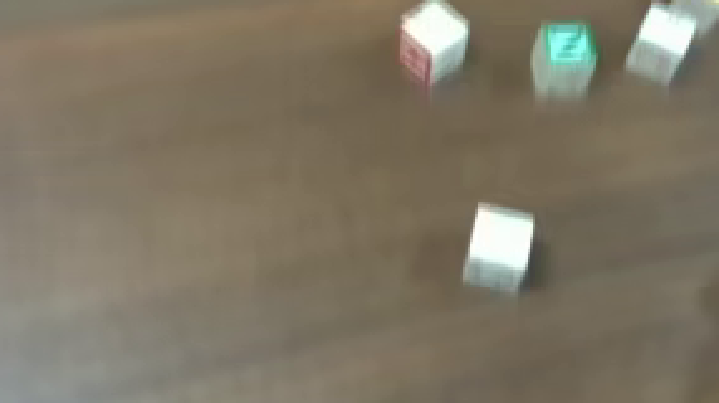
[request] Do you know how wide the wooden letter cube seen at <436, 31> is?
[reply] 0.05 m
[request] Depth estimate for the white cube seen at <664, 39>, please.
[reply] 0.49 m
